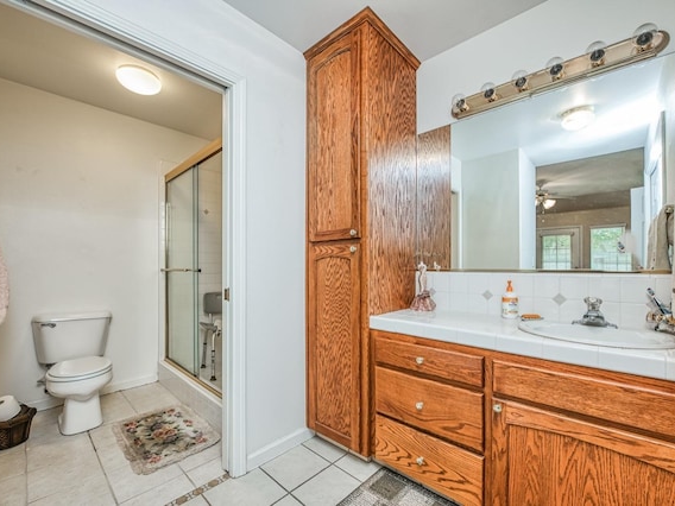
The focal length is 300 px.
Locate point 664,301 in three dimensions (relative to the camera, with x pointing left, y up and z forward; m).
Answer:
(-1.34, -0.20, 1.27)

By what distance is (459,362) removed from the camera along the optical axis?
1.28m

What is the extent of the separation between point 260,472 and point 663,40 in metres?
2.68

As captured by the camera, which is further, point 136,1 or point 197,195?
point 197,195

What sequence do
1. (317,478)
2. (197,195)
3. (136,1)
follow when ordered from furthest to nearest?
1. (197,195)
2. (317,478)
3. (136,1)

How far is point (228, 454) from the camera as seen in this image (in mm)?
1542

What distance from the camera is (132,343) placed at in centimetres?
265

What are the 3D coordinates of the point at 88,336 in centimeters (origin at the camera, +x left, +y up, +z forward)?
(188, -63, 225)

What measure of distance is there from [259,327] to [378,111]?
53.1 inches

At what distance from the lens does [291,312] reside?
70.8 inches

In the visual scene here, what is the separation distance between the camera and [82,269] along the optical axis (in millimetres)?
2409

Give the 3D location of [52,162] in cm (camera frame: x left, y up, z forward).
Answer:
(219, 70, 229)

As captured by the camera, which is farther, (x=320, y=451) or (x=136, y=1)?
(x=320, y=451)

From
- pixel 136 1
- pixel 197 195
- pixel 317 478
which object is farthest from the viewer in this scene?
pixel 197 195

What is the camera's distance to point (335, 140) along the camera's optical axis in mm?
1722

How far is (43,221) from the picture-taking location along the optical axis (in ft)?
7.37

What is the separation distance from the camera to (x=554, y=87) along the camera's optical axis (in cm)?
153

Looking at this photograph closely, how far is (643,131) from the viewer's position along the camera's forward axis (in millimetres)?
1355

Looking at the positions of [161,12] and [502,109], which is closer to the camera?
[161,12]

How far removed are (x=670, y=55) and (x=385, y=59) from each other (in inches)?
48.0

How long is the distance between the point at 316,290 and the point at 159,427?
141cm

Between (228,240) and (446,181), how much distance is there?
1.35 m

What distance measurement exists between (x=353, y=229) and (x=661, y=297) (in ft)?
4.34
